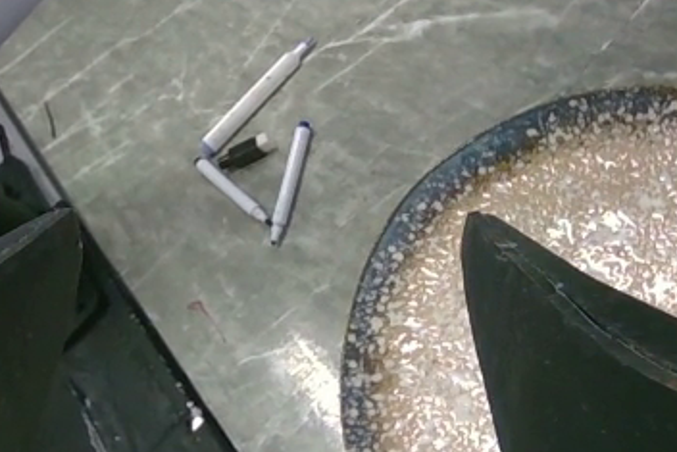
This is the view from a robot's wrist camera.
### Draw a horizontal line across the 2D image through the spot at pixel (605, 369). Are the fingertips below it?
no

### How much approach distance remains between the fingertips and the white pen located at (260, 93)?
28.9 centimeters

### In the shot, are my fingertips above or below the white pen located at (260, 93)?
below

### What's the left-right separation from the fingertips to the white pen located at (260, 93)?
left: 2.0 centimeters

